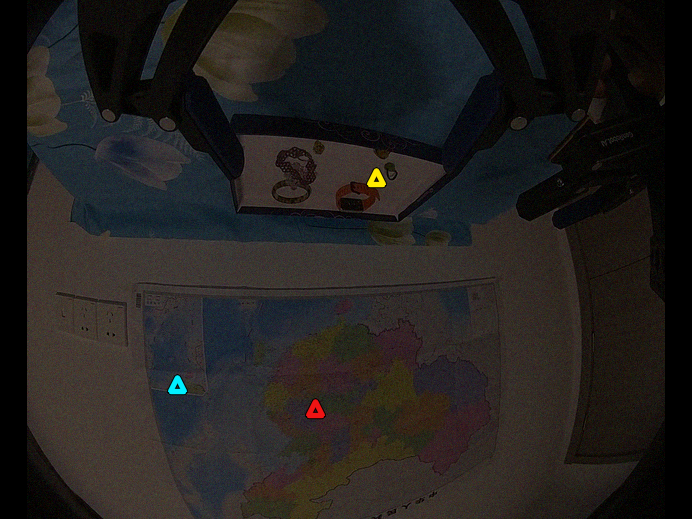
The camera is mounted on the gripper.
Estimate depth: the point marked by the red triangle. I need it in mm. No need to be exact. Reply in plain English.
From where the picture was taken, the point marked by the red triangle is about 389 mm away.
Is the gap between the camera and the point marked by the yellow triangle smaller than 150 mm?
nope
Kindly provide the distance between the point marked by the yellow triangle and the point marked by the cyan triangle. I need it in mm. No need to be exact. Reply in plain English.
As the crow flies, the point marked by the yellow triangle to the point marked by the cyan triangle is 511 mm.
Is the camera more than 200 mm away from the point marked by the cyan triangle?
yep
